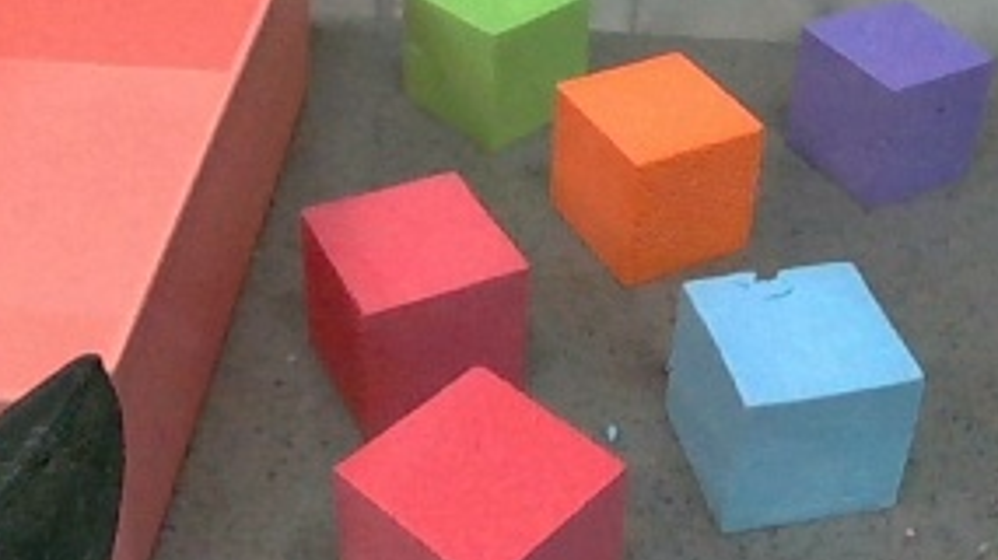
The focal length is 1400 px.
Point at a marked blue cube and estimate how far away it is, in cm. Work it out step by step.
Position in the image: (796, 390)
Edge pixels: (777, 275), (815, 520)
Size in pixels = √((815 − 777)² + (520 − 275)²) = 248 px
True size ≈ 8.0 cm
Distance from the camera = focal length × true size / size in pixels = 1400 × 8.0 / 248 = 45.2 cm
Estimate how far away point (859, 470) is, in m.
0.445
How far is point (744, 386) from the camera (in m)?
0.421
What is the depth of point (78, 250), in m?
0.549
